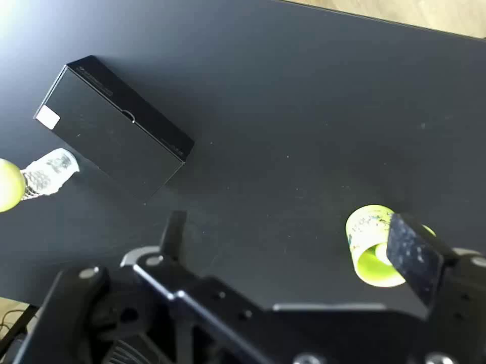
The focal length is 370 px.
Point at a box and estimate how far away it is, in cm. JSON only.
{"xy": [93, 111], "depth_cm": 50.5}
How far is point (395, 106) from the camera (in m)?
0.52
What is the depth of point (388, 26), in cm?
47.3
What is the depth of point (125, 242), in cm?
71.1
